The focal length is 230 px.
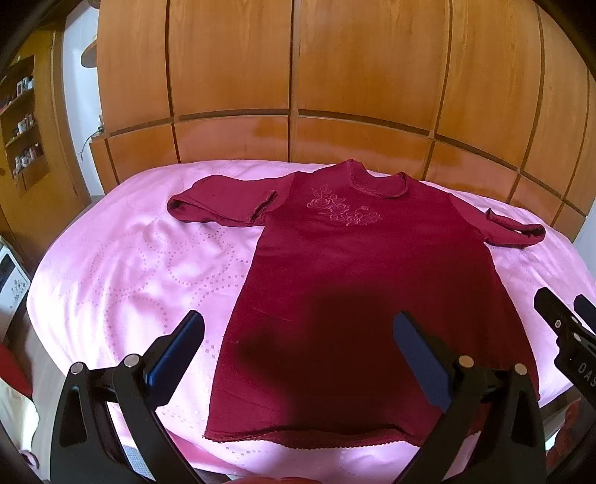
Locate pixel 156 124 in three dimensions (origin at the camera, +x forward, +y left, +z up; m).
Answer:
(0.583, 0.481, 0.419)

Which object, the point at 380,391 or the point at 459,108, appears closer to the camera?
the point at 380,391

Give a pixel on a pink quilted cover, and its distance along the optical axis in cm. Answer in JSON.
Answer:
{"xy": [123, 268], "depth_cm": 29.7}

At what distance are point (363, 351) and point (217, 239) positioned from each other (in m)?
0.277

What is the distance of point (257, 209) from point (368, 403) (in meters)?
0.339

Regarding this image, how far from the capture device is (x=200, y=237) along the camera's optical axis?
0.363 meters

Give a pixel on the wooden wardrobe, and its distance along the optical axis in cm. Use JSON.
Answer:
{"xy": [298, 75], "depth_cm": 46.2}

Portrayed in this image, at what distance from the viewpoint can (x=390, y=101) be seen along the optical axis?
46.7 centimetres

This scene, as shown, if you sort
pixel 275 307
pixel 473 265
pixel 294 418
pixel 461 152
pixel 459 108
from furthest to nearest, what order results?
pixel 461 152 > pixel 459 108 > pixel 473 265 > pixel 275 307 > pixel 294 418

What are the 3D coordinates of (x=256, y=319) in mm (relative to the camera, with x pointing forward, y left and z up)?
(256, 49, -85)

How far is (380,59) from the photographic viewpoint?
0.392 metres

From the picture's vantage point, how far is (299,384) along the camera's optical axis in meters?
0.201

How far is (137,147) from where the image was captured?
635 mm

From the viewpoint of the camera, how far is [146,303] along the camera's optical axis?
0.259m

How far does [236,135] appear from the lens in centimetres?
60.4

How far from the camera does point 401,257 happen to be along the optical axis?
331 millimetres

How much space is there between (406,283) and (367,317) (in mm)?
86

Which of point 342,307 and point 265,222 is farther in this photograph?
point 265,222

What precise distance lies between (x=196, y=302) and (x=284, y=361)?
138 millimetres
